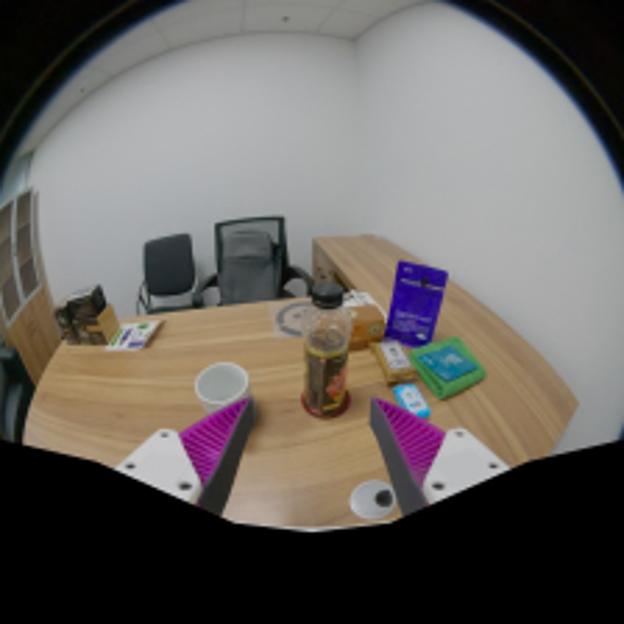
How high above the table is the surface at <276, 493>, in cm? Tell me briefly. Relative to the table, the height of the surface at <276, 493> is 0.0 cm.
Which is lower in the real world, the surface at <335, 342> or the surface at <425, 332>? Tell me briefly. The one that's lower is the surface at <425, 332>.
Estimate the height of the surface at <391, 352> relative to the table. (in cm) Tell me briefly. The surface at <391, 352> is 3.5 cm above the table.
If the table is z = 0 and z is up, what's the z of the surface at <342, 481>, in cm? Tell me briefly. Relative to the table, the height of the surface at <342, 481> is 0.0 cm.
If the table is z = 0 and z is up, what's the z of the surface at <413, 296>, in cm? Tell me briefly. The surface at <413, 296> is 12.3 cm above the table.
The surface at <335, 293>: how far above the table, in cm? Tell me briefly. Relative to the table, the height of the surface at <335, 293> is 23.1 cm.
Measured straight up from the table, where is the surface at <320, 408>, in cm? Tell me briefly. Measured up from the table, the surface at <320, 408> is at 3.2 cm.
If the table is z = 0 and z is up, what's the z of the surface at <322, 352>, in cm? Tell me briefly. Relative to the table, the height of the surface at <322, 352> is 15.1 cm.
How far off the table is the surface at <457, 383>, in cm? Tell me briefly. The surface at <457, 383> is 2.8 cm above the table.
